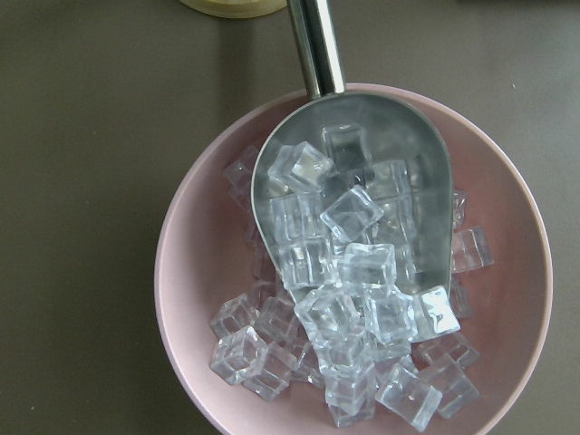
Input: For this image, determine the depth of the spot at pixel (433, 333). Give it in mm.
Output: 205
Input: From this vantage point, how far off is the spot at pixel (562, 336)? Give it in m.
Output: 0.309
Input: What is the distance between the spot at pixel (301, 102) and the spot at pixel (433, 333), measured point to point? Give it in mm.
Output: 132
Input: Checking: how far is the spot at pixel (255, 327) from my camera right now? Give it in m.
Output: 0.252
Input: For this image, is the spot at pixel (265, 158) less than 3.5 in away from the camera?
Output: No.
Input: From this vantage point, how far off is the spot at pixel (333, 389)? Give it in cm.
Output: 22.9
